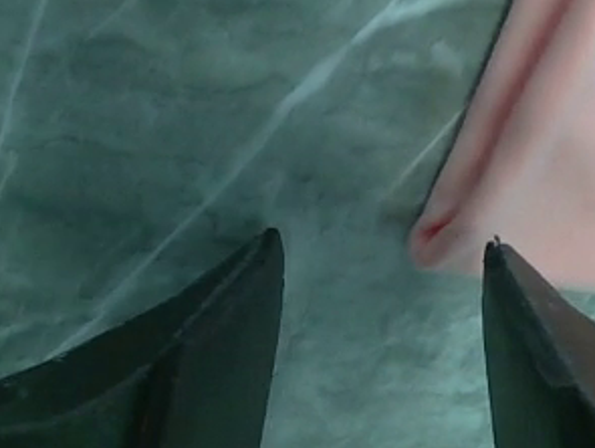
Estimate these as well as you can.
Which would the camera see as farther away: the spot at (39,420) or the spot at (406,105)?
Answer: spot at (406,105)
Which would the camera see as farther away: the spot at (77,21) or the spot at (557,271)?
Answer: spot at (557,271)
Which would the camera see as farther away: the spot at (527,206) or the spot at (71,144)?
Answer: spot at (527,206)
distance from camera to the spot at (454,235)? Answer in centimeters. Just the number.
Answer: 16.6
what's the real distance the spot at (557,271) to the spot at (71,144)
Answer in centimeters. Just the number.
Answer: 10.8
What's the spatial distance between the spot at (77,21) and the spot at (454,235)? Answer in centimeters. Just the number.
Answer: 8.5
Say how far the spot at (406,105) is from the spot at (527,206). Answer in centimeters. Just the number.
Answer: 3.6
